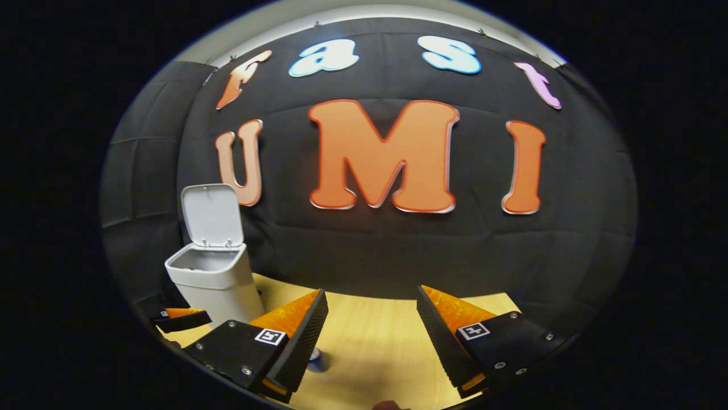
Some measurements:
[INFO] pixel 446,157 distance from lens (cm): 40.4
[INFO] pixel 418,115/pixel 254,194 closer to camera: pixel 418,115
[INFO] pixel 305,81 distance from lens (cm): 39.3
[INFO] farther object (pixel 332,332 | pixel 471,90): pixel 332,332
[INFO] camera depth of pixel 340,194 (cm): 47.4
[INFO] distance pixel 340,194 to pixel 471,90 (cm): 51.5
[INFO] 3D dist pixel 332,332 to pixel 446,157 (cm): 70.3
